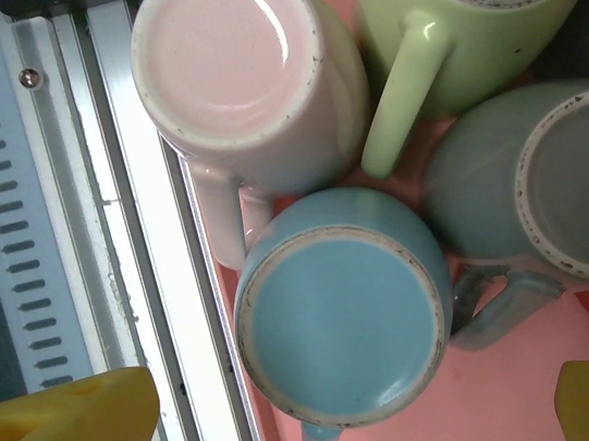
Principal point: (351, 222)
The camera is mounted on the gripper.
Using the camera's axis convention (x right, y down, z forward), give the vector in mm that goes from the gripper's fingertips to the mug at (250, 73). (-28, -76, 21)
